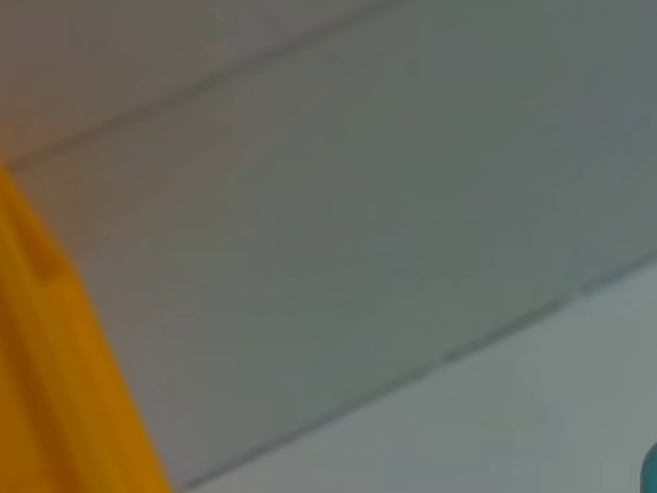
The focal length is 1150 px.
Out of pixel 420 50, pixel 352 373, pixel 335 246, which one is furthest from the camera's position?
pixel 352 373

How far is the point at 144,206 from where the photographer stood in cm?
55.6

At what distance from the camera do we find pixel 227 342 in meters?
0.687

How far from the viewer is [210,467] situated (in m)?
0.814

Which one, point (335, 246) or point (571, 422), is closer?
point (335, 246)

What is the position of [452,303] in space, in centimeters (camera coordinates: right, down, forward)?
(8.4, 3.8, 77.8)

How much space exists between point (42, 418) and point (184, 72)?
0.563ft

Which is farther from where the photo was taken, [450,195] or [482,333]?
[482,333]

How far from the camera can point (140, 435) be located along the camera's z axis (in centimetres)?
52.2

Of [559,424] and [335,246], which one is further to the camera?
[559,424]

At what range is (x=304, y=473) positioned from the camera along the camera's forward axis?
820 millimetres

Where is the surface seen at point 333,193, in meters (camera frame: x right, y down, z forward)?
(0.003, -0.028, 0.615)

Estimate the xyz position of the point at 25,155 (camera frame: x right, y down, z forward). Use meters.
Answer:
(-0.126, -0.037, 0.496)

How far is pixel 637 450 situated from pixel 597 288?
0.422ft

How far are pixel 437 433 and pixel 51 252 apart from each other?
37.4cm

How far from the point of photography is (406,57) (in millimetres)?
553

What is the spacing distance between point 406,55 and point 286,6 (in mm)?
81

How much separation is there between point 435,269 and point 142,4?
322 mm

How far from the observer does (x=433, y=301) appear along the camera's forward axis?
763 millimetres

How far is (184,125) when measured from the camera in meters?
0.523

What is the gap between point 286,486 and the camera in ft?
2.679

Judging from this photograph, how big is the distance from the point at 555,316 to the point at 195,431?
0.285 metres

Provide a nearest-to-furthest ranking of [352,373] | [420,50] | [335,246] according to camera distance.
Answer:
[420,50] → [335,246] → [352,373]
